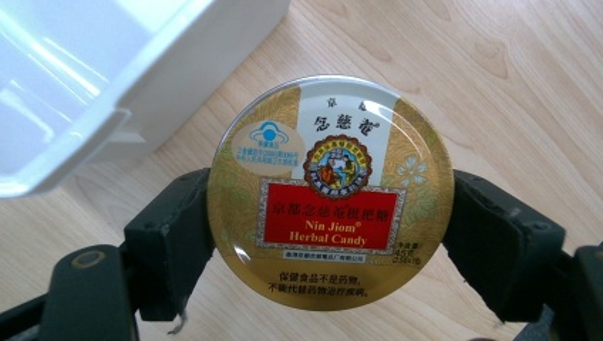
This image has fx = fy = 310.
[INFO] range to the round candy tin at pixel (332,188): 7.3 centimeters.
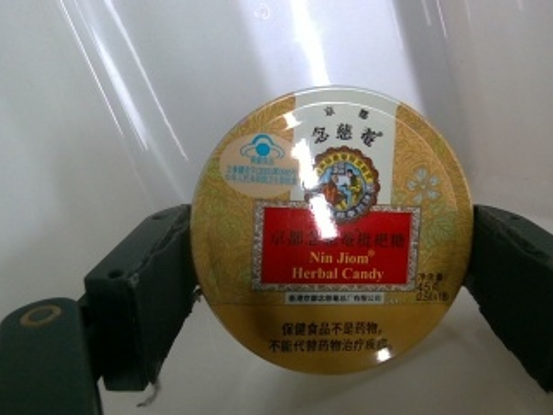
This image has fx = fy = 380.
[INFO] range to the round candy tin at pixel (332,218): 7.4 centimeters.
